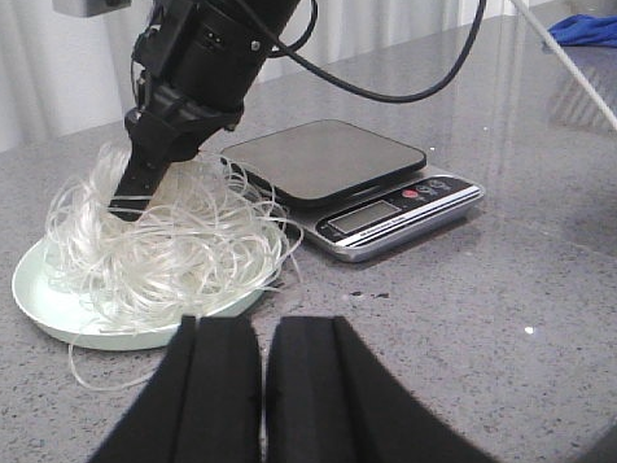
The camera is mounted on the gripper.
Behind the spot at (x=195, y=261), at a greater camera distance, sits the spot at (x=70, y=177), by 24.9 centimetres.
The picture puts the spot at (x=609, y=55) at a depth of 90.1 centimetres.
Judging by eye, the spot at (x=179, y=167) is 41.0 centimetres from the camera.
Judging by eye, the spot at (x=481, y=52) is 96.8 centimetres from the camera.
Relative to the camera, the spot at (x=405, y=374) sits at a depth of 35.4 centimetres.
